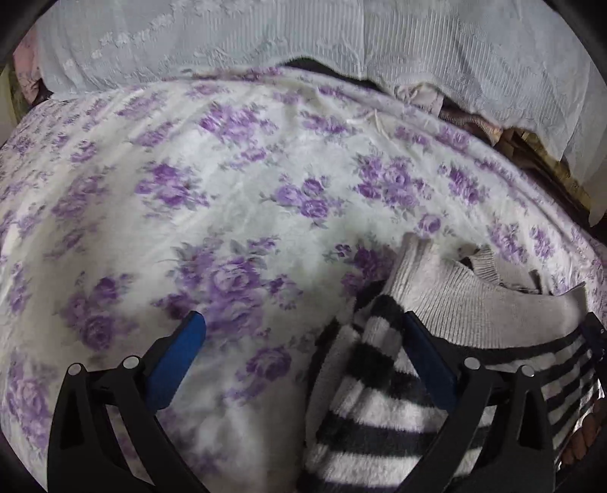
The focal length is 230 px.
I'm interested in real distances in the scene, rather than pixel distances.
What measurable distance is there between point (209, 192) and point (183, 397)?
13.4 centimetres

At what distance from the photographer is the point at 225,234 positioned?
5.63 inches

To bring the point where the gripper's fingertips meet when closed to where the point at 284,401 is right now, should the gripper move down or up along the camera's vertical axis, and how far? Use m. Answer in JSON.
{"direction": "down", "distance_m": 0.038}

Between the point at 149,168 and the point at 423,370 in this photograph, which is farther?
the point at 149,168

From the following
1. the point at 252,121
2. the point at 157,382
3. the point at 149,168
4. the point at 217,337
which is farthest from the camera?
the point at 252,121

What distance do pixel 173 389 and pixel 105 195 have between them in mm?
149

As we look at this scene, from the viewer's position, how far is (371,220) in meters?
0.17

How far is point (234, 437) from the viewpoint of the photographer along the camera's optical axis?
3.12 inches

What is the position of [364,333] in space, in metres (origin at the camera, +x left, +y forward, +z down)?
(-0.027, 0.094, 0.037)

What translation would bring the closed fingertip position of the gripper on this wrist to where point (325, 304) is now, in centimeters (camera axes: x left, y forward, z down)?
(-1.4, -0.2, -0.4)

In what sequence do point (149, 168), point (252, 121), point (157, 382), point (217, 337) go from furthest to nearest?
point (252, 121)
point (149, 168)
point (217, 337)
point (157, 382)

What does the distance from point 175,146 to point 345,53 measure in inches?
12.71

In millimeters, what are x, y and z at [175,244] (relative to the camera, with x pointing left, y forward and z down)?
(78, 131, -3)

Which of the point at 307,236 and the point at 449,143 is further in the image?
the point at 449,143

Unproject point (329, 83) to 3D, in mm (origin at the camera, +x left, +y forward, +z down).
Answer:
(-37, 248, -217)

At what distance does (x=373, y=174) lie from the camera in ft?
0.64

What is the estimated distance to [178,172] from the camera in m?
0.15

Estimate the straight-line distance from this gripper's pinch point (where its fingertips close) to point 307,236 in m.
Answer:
0.05

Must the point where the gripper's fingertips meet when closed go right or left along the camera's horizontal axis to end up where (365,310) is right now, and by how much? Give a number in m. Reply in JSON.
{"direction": "right", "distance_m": 0.032}

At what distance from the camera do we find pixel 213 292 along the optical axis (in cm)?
12.1

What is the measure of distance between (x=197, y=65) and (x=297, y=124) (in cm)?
31.5

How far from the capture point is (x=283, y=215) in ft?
0.52

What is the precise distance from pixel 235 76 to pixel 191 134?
19.1cm

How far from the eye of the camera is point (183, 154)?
16.3 centimetres

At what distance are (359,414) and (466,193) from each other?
9.16 inches

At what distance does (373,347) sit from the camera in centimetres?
8.9

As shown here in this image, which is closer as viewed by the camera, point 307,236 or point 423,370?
point 423,370
